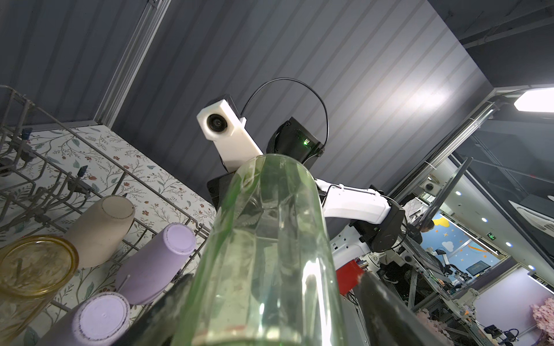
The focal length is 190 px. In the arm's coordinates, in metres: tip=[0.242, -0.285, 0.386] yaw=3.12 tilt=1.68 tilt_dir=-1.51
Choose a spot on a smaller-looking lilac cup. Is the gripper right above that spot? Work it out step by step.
Smaller-looking lilac cup: pixel (147, 272)
Spot straight below the gripper: below the picture
Error right in the picture ~ -0.071 m
Error up in the picture ~ 0.186 m
Picture right, in the arm's axes = (cos(yaw), sin(yaw)) = (cos(3.12), sin(3.12)) = (-1.000, 0.022)
Picture up, in the arm's axes = (-sin(yaw), cos(yaw)) = (-0.022, -1.000)
Move = error right * picture right + error up * picture up = -0.071 * (-1.000, 0.022) + 0.186 * (-0.022, -1.000) = (0.067, -0.188) m
New position = tip + move = (0.242, -0.285) + (0.067, -0.188) = (0.309, -0.473) m
Distance to move = sqrt(0.067**2 + (-0.188)**2) = 0.200 m
Lined up (within 0.02 m)? 0.200 >= 0.02, so no
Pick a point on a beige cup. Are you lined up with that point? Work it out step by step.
Beige cup: pixel (97, 232)
Spot straight below the gripper: below the picture
Error right in the picture ~ -0.167 m
Error up in the picture ~ 0.192 m
Picture right, in the arm's axes = (cos(yaw), sin(yaw)) = (cos(3.12), sin(3.12)) = (-1.000, 0.022)
Picture up, in the arm's axes = (-sin(yaw), cos(yaw)) = (-0.022, -1.000)
Move = error right * picture right + error up * picture up = -0.167 * (-1.000, 0.022) + 0.192 * (-0.022, -1.000) = (0.163, -0.196) m
New position = tip + move = (0.242, -0.285) + (0.163, -0.196) = (0.405, -0.481) m
Distance to move = sqrt(0.163**2 + (-0.196)**2) = 0.255 m
Lined up (within 0.02 m)? 0.255 >= 0.02, so no
